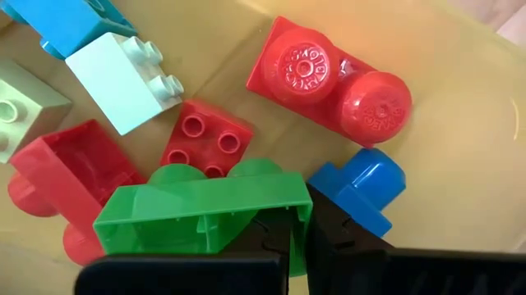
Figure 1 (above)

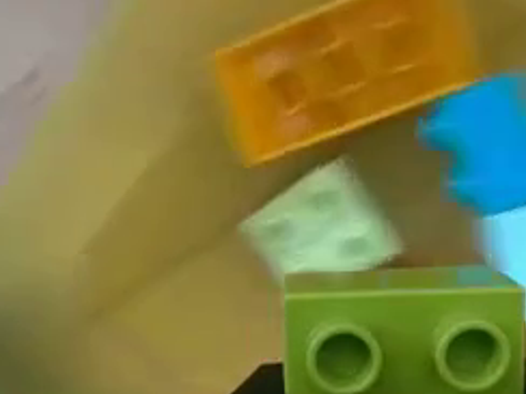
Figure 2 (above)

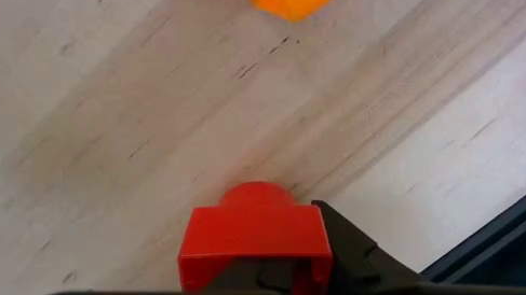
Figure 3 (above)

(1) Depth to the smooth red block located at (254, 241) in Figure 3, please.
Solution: 7.0 cm.
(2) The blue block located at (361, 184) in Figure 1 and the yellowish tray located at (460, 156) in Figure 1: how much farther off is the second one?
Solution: 3.0 cm.
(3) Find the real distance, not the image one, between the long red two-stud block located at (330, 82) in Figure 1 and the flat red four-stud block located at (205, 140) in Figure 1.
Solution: 5.6 cm.
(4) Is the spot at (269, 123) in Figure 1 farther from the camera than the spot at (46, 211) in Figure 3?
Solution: Yes.
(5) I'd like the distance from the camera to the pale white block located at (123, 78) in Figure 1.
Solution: 9.1 cm.
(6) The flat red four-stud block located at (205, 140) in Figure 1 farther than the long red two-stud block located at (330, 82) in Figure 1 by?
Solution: 2.1 cm.
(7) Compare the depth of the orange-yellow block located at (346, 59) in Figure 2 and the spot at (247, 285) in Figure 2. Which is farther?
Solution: The spot at (247, 285) in Figure 2.
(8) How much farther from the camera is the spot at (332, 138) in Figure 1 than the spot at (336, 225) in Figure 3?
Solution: 5.1 cm.
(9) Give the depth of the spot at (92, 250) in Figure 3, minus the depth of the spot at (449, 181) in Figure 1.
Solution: -5.3 cm.
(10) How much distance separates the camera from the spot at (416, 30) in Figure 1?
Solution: 12.4 cm.
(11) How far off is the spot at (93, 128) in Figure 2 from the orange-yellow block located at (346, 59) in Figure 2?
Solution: 9.2 cm.
